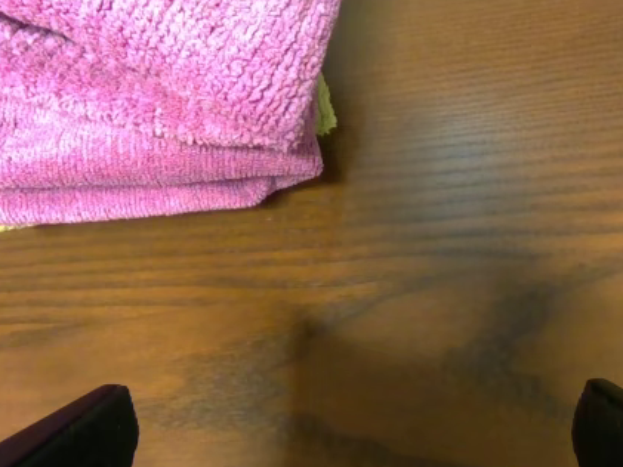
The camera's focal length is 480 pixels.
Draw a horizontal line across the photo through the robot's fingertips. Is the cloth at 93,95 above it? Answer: yes
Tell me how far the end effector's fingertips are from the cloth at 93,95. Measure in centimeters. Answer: 11.0 centimetres
